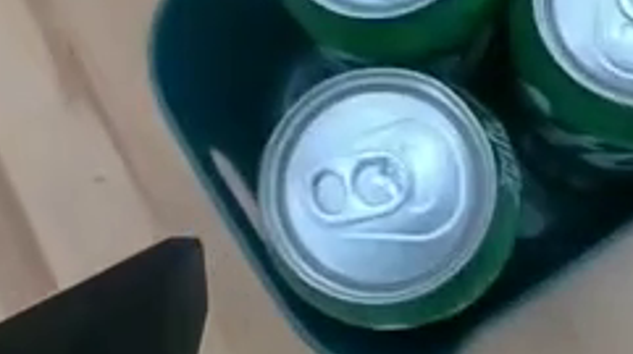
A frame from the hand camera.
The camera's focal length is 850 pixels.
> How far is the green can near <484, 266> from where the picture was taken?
I'd say 19.3cm.
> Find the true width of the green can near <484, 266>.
Something like 6.1cm.
